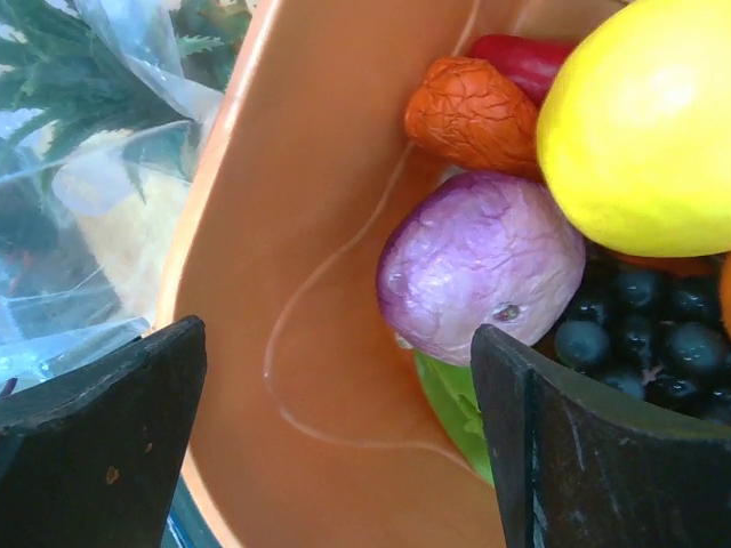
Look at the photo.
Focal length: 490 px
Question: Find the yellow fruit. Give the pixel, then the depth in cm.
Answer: (689, 127), 12.1 cm

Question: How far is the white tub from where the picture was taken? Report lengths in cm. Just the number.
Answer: Can't see any white tub

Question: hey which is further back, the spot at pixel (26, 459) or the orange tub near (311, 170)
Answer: orange tub near (311, 170)

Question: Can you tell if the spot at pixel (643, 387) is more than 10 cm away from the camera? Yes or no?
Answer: Yes

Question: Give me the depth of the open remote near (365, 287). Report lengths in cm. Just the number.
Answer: Not in the image

